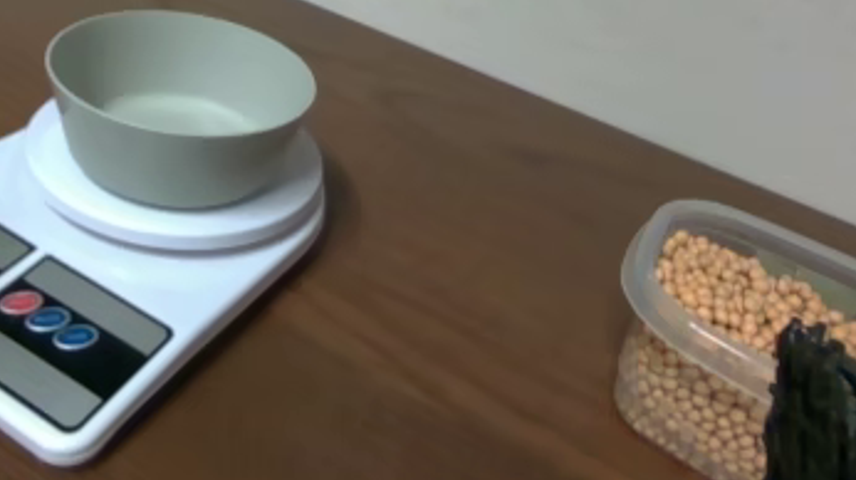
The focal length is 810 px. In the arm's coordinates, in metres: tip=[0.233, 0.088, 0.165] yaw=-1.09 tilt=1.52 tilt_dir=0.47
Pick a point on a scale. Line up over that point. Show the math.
Scale: pixel (72, 285)
Spot straight below the gripper: below the image
Offset right in the image ≈ -0.086 m
Offset up in the image ≈ 0.190 m
Image right, in the arm's axes = (cos(yaw), sin(yaw)) = (cos(-1.09), sin(-1.09)) = (0.462, -0.887)
Image up, in the arm's axes = (-sin(yaw), cos(yaw)) = (0.887, 0.462)
Move = offset right × image right + offset up × image up = -0.086 × (0.462, -0.887) + 0.190 × (0.887, 0.462) = (0.129, 0.164) m
New position = tip + move = (0.233, 0.088) + (0.129, 0.164) = (0.362, 0.252) m
Length of the move = √(0.129² + 0.164²) = 0.209 m
Lined up before moving (within 0.02 m)? 0.209 ≥ 0.02, so no
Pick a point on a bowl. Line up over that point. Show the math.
Bowl: pixel (181, 92)
Spot straight below the gripper: below the image
Offset right in the image ≈ -0.070 m
Offset up in the image ≈ 0.312 m
Image right, in the arm's axes = (cos(yaw), sin(yaw)) = (cos(-1.09), sin(-1.09)) = (0.462, -0.887)
Image up, in the arm's axes = (-sin(yaw), cos(yaw)) = (0.887, 0.462)
Move = offset right × image right + offset up × image up = -0.070 × (0.462, -0.887) + 0.312 × (0.887, 0.462) = (0.244, 0.206) m
New position = tip + move = (0.233, 0.088) + (0.244, 0.206) = (0.477, 0.294) m
Length of the move = √(0.244² + 0.206²) = 0.319 m
Lined up before moving (within 0.02 m)? 0.319 ≥ 0.02, so no
